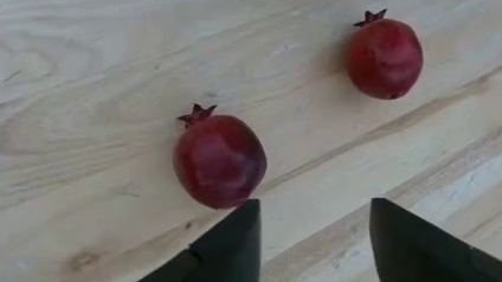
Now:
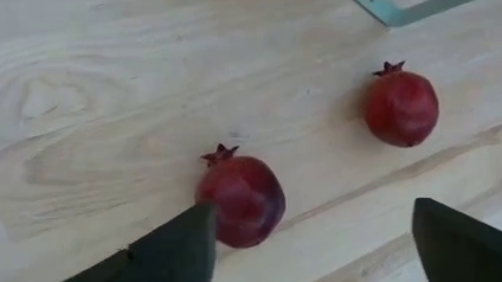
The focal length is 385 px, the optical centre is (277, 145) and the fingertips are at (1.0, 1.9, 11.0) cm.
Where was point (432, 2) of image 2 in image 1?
out of view
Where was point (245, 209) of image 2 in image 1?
[224, 169]
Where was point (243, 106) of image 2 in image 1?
[219, 64]
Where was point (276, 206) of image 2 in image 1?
[257, 165]
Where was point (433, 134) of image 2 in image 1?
[418, 85]
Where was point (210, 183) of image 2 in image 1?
[187, 145]
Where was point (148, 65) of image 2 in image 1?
[113, 25]
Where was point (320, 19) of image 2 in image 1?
out of view
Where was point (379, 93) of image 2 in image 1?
[360, 44]
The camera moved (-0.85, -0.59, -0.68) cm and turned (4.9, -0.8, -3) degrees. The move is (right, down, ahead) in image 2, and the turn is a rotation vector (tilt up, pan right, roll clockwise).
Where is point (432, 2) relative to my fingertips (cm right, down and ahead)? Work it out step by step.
In image 1: out of view, so can't triangulate
Estimated depth: about 24.0 cm
Right of the camera: about 9.8 cm
Down from the camera: about -9.0 cm
Offset = (right, down, depth) - fingertips = (9.8, -9.0, 24.0) - (1.0, 1.9, 11.0) = (8.8, -10.9, 13.0) cm
Would closing now pinch that exact spot? no
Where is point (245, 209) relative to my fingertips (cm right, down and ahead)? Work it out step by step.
In image 1: (224, 169)
Lens distortion: small
Without the rotation = (224, 169) rotated by (-4.9, 0.8, 3) degrees = (227, 200)
Shift in x = 227 - 245 = -18 px
Pixels from centre = 227 - 277 = -50 px
Depth = (focal length * move right - pixels from centre * move ahead) / shift = (385 * (-0.85) - (-50) * (-0.68)) / (-18) = (-327.25 - 34) / (-18) = -361.25 / (-18) = 20.1 cm
Right of the camera = (x - centre x) * depth / focal length = (245 - 277) * 20.1 / 385 = -1.7 cm
Down from the camera = (y - centre y) * depth / focal length = (209 - 145) * 20.1 / 385 = 3.3 cm
Offset = (right, down, depth) - fingertips = (-1.7, 3.3, 20.1) - (1.0, 1.9, 11.0) = (-2.7, 1.4, 9.1) cm
Would closing now pinch that exact spot? no
